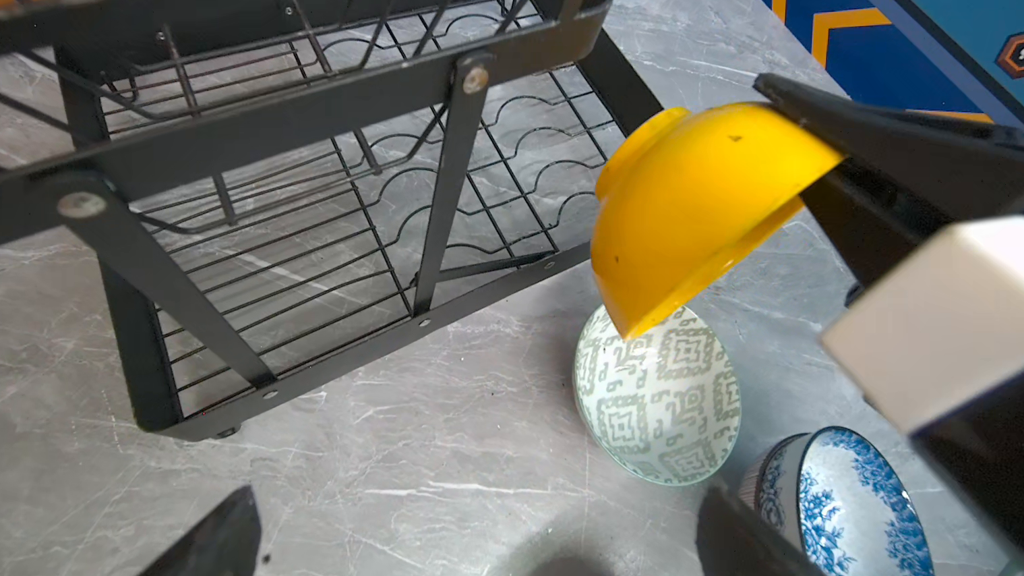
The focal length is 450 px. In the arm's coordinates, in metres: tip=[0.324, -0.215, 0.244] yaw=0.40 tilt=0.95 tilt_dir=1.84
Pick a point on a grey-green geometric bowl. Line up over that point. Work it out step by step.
Grey-green geometric bowl: at (657, 390)
Spot straight below the gripper: (414, 507)
Offset right in the image ≈ 0.183 m
Offset up in the image ≈ 0.073 m
Image right, in the arm's axes = (cos(yaw), sin(yaw)) = (cos(0.40), sin(0.40)) = (0.921, 0.389)
Image up, in the arm's axes = (-sin(yaw), cos(yaw)) = (-0.389, 0.921)
Move = offset right * image right + offset up * image up = 0.183 * (0.921, 0.389) + 0.073 * (-0.389, 0.921) = (0.140, 0.138) m
Target = tip + move = (0.324, -0.215) + (0.140, 0.138) = (0.464, -0.077) m
Length of the move = sqrt(0.140^2 + 0.138^2) = 0.197 m
Lined up before moving (within 0.02 m)? 0.197 >= 0.02, so no
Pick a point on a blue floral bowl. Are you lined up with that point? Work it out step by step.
Blue floral bowl: at (832, 497)
Spot straight below the gripper: (414, 507)
Offset right in the image ≈ 0.286 m
Offset up in the image ≈ 0.002 m
Image right, in the arm's axes = (cos(yaw), sin(yaw)) = (cos(0.40), sin(0.40)) = (0.921, 0.389)
Image up, in the arm's axes = (-sin(yaw), cos(yaw)) = (-0.389, 0.921)
Move = offset right * image right + offset up * image up = 0.286 * (0.921, 0.389) + 0.002 * (-0.389, 0.921) = (0.263, 0.113) m
Target = tip + move = (0.324, -0.215) + (0.263, 0.113) = (0.587, -0.102) m
Length of the move = sqrt(0.263^2 + 0.113^2) = 0.286 m
Lined up (within 0.02 m)? 0.286 >= 0.02, so no
